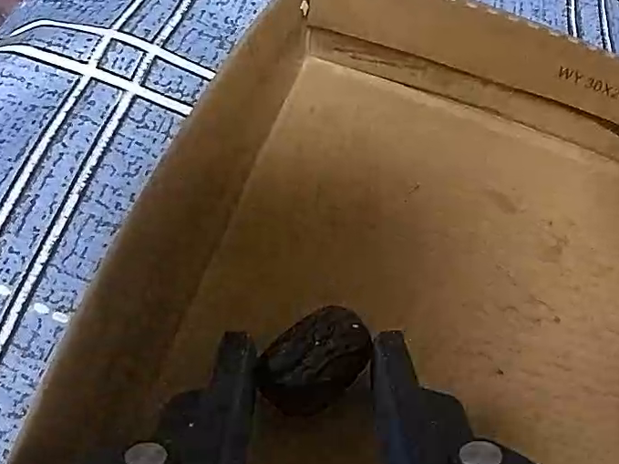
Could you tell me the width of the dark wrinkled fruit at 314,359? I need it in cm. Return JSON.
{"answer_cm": 1.9}
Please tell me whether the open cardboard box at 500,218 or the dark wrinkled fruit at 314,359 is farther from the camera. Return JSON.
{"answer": "open cardboard box"}
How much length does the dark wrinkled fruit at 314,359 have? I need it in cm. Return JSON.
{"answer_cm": 2.8}
